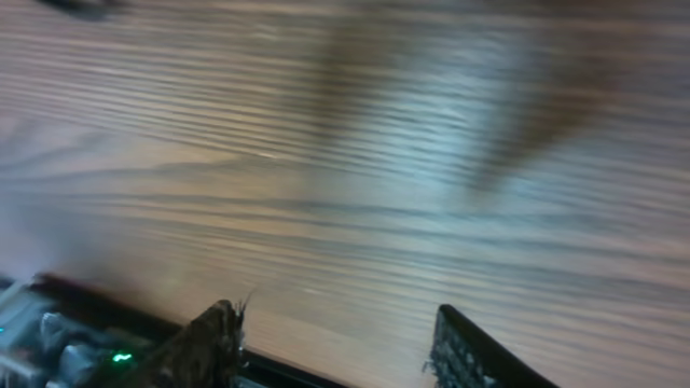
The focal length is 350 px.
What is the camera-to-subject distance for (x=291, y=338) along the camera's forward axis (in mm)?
230

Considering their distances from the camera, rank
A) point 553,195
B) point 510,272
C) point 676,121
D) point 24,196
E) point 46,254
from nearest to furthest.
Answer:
1. point 676,121
2. point 553,195
3. point 510,272
4. point 24,196
5. point 46,254

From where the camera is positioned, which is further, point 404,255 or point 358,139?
point 404,255

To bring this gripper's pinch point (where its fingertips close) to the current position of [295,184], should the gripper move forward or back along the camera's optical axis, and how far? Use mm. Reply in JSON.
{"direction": "forward", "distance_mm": 32}

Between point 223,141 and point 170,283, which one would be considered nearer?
point 223,141

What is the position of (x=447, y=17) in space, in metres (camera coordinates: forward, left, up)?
(0.073, -0.022, 0.037)

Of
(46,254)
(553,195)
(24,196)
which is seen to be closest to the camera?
(553,195)

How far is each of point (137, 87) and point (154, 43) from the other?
0.076 feet

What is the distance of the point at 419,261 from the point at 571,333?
6.1 cm

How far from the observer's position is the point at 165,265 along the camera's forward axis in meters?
0.22

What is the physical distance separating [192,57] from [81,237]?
0.21 meters

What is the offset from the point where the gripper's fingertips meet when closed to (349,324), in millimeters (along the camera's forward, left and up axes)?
(90, -4, -36)

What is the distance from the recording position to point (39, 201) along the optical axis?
0.23m

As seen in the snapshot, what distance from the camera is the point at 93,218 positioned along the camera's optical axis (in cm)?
21.6

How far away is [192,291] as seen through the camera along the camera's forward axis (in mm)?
238

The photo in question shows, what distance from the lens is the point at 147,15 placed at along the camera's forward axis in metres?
0.10

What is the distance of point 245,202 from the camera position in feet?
0.47

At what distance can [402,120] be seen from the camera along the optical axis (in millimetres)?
93

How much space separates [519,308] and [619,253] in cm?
4.2

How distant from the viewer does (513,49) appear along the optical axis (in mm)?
73

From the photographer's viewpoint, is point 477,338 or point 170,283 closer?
point 477,338

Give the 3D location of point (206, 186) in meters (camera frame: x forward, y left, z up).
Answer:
(0.147, 0.057, 0.002)

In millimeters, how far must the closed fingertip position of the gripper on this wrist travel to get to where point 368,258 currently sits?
47

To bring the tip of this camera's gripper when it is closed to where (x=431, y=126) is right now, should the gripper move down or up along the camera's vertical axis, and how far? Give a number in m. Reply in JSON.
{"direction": "up", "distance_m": 0.052}

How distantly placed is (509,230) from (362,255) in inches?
2.23

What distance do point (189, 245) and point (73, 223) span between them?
109mm

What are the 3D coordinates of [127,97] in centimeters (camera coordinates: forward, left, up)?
(12.7, 7.9, 3.5)
